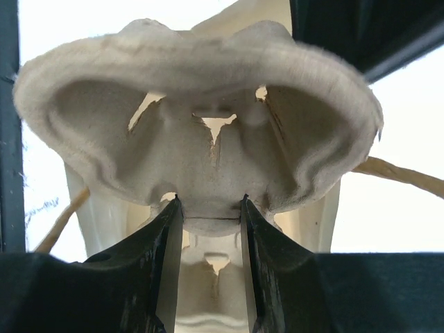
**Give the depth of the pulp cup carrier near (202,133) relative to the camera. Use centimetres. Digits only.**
12.7

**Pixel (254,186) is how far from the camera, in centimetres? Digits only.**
13.7

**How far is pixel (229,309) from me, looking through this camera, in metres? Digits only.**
0.189

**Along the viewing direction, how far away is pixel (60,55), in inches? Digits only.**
2.9

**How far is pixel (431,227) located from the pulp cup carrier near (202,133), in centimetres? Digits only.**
48.8

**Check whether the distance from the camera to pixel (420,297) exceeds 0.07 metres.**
No

